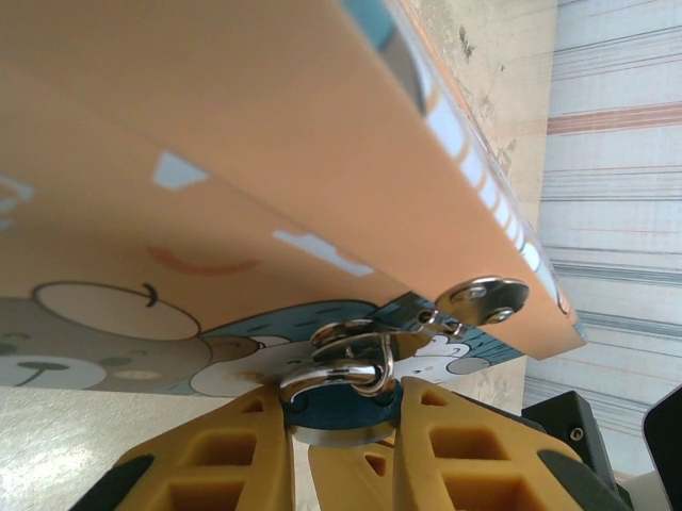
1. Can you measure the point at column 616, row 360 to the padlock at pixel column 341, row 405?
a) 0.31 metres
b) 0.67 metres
b) 0.67 metres
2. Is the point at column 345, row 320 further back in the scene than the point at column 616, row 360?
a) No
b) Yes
a) No
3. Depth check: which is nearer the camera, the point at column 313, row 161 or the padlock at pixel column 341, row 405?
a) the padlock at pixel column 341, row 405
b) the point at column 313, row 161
b) the point at column 313, row 161
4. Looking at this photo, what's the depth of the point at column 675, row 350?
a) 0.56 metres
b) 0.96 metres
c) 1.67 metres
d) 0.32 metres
a) 0.56 metres
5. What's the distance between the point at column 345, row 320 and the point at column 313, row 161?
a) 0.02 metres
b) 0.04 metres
b) 0.04 metres
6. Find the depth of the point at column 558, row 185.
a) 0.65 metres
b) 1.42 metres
a) 0.65 metres
